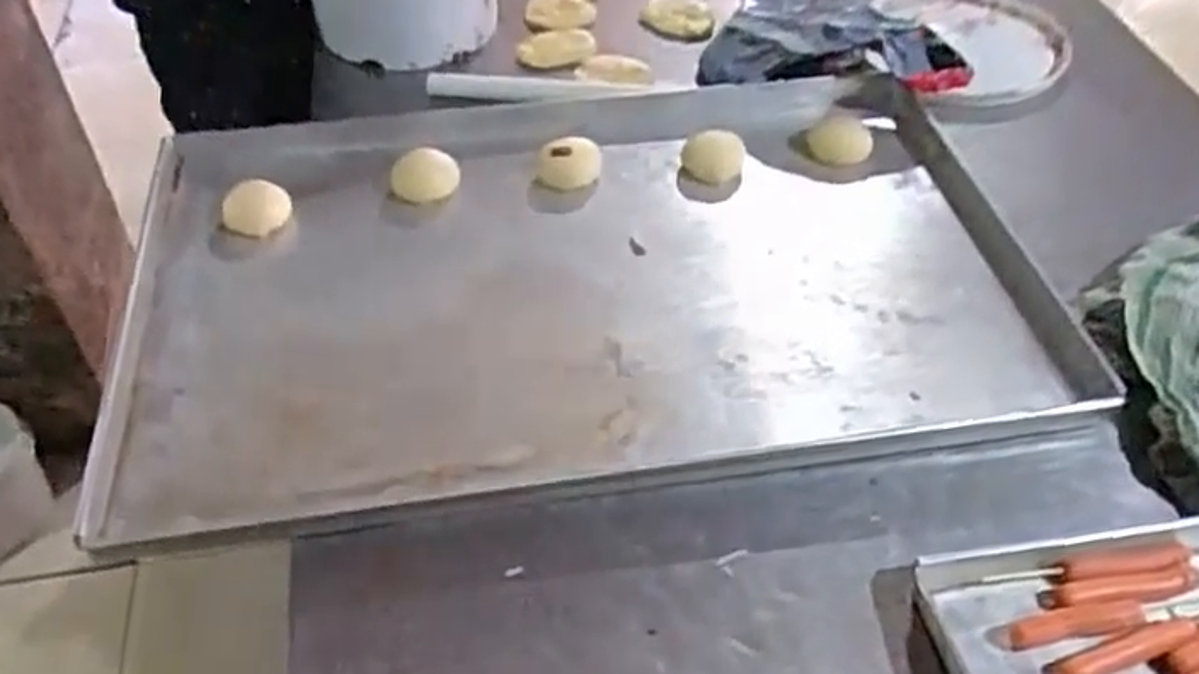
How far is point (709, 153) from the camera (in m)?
0.922
